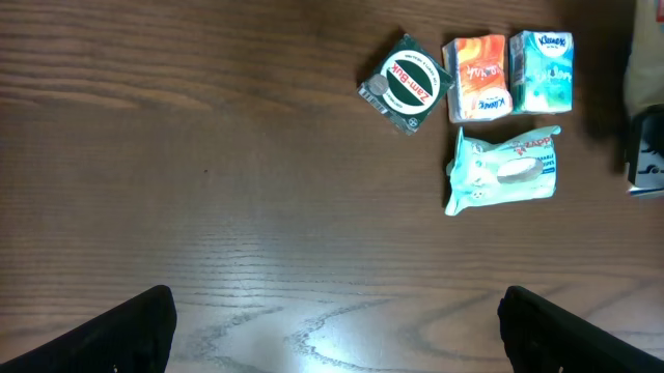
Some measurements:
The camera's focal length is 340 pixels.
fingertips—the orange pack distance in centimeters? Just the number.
28.0

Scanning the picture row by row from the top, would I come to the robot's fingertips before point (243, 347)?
yes

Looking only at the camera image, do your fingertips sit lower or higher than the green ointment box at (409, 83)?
lower

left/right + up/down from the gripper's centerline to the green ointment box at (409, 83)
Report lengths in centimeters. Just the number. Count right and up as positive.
(6.6, 2.4)

